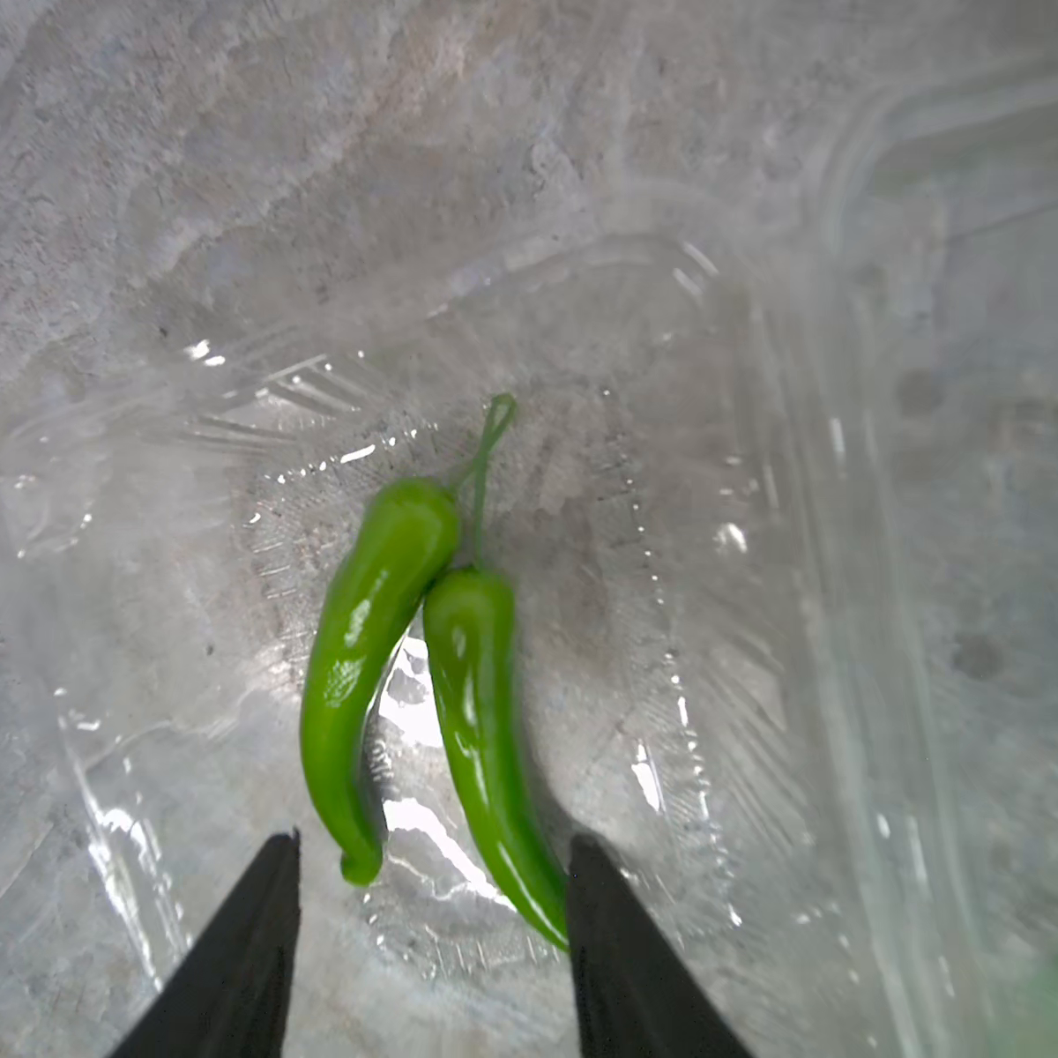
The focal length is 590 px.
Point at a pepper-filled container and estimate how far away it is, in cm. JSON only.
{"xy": [905, 512], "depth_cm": 13.2}
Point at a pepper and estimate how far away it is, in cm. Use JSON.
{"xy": [412, 523], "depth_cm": 13.0}
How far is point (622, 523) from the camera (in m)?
0.142
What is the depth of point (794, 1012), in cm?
15.2
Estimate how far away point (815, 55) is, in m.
0.123
